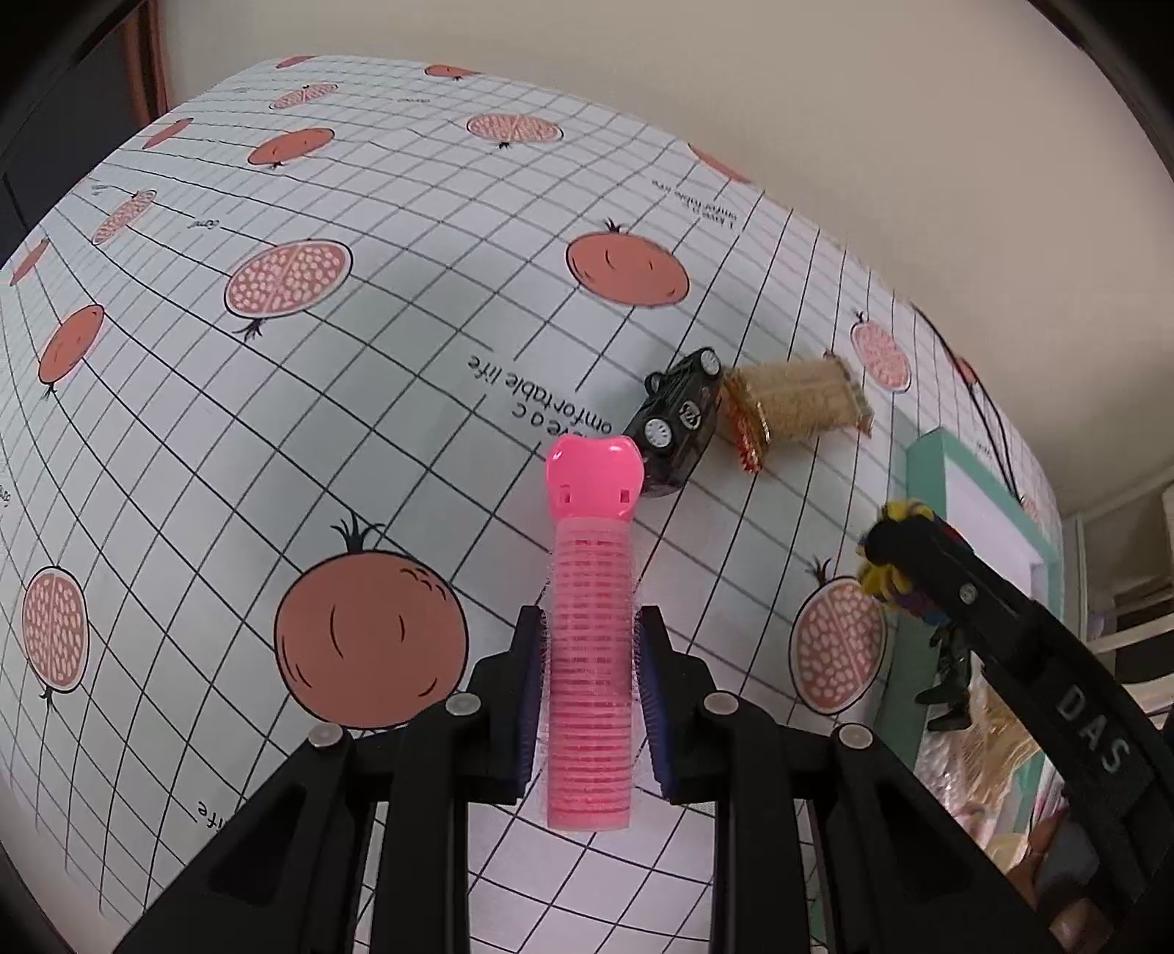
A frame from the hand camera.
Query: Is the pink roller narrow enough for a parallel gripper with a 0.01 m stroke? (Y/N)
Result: N
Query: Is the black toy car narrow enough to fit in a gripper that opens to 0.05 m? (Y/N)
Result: Y
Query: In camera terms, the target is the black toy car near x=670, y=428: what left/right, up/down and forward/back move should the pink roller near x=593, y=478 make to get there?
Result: 0.027 m right; 0.019 m up; 0.029 m forward
